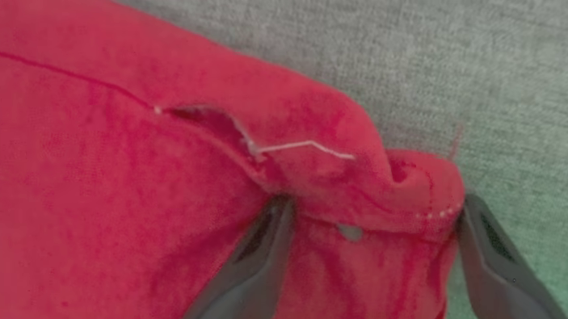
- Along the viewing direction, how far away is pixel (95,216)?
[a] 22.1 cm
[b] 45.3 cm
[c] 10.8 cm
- [c] 10.8 cm
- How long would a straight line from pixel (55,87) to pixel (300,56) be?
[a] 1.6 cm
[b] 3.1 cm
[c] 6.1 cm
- [c] 6.1 cm
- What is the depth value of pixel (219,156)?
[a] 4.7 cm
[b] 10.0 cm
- [b] 10.0 cm
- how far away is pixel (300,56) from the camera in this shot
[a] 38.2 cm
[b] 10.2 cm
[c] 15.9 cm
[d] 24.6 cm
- [b] 10.2 cm
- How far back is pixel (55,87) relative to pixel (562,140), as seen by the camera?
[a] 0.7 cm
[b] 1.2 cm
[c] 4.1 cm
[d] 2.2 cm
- [d] 2.2 cm
